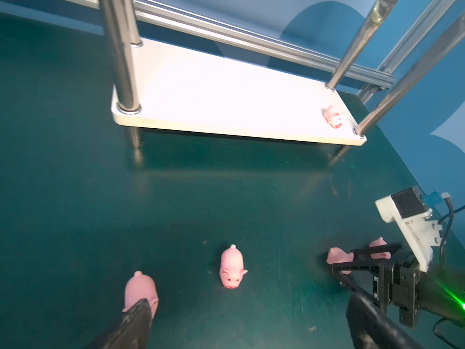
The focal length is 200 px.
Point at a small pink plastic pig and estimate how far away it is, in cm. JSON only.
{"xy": [231, 272], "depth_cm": 24.9}
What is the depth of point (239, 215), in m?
0.317
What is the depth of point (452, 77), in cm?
52.9
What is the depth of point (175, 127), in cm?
29.1
